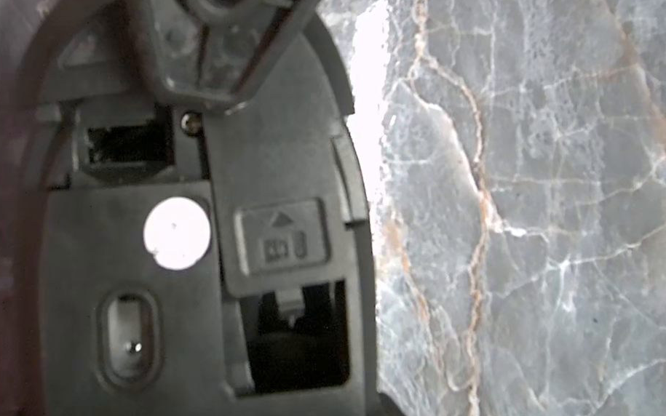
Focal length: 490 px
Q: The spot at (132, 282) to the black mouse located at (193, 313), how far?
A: 1.0 cm
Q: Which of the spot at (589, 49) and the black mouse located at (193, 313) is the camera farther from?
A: The spot at (589, 49)
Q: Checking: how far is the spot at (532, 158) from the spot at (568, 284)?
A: 2.9 cm
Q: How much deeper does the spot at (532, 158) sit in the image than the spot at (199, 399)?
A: 6.0 cm
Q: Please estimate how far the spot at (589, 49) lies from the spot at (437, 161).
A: 5.1 cm
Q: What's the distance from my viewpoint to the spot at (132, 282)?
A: 7.0 cm
